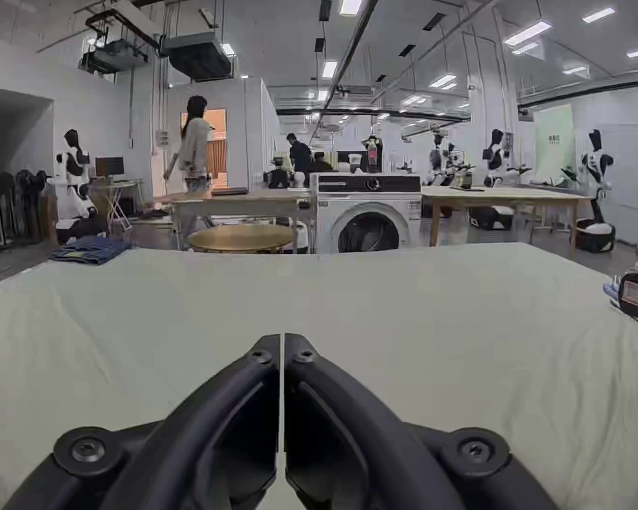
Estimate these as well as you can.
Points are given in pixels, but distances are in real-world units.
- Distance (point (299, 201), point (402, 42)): 887.9 centimetres
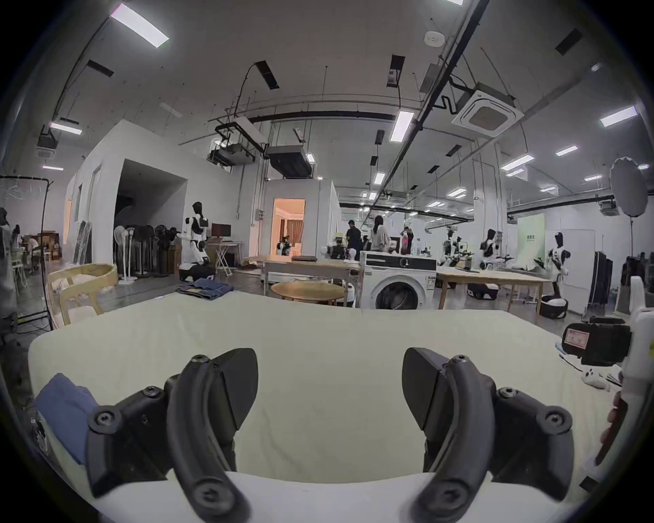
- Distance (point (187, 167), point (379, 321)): 533.6 centimetres
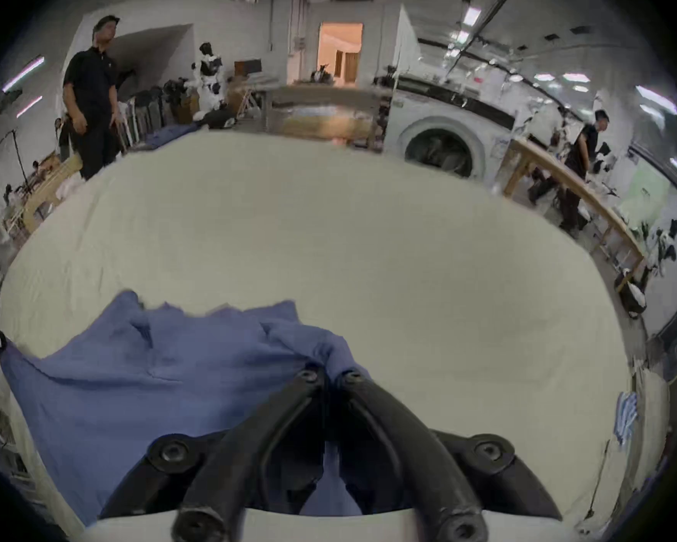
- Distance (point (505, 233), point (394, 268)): 32.5 centimetres
